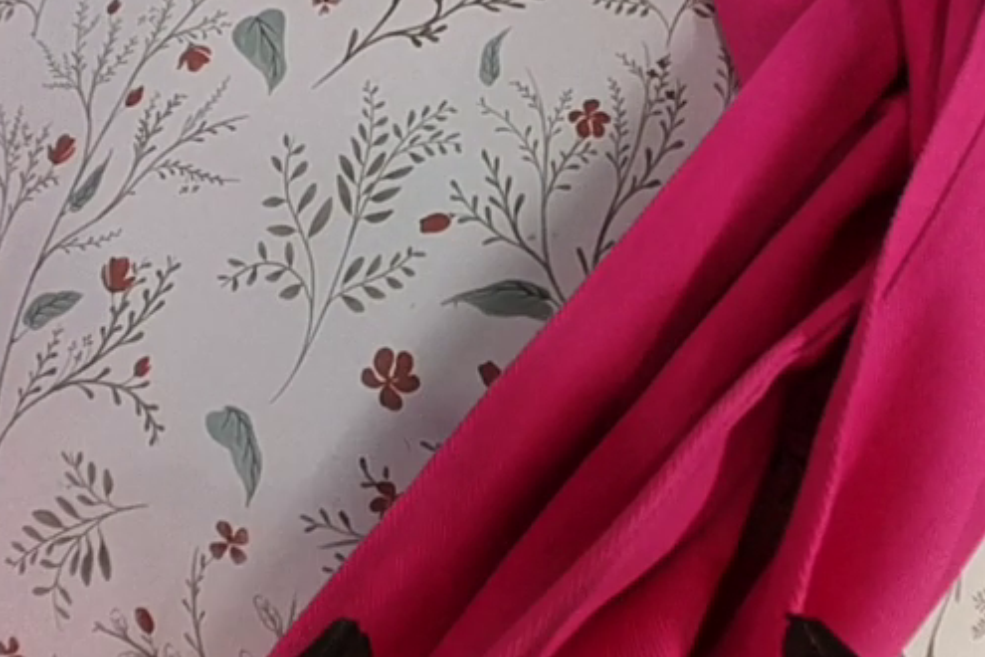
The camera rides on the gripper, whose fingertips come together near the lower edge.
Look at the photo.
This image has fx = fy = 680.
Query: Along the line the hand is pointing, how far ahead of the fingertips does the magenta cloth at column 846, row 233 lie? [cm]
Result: 11.4
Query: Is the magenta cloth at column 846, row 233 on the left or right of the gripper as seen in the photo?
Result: right
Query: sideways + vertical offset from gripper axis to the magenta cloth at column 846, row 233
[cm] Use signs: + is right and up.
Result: [7.8, 2.7]
